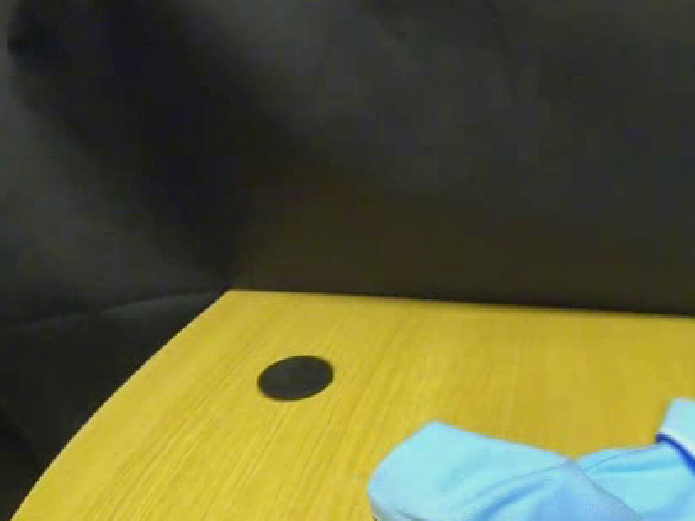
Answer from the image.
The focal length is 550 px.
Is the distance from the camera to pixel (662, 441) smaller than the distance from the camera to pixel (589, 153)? yes
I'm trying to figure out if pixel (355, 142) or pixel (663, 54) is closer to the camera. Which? pixel (663, 54)
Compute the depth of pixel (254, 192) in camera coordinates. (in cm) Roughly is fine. 47 cm
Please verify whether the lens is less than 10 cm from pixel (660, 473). no
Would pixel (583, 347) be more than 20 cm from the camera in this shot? yes
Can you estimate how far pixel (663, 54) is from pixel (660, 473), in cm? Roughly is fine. 32 cm
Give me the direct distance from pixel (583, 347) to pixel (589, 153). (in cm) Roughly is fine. 16 cm
